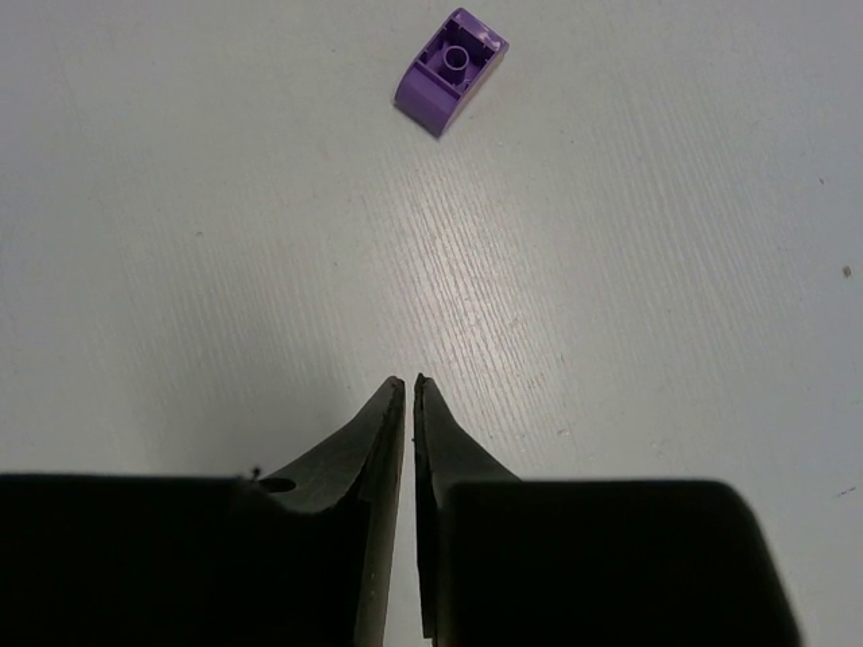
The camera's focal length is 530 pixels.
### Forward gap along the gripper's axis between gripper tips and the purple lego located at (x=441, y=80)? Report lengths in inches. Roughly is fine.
Approx. 7 inches.

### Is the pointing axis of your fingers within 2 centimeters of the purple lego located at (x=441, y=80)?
Yes.

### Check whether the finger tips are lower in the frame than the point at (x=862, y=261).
Yes.

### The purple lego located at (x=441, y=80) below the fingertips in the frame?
No.

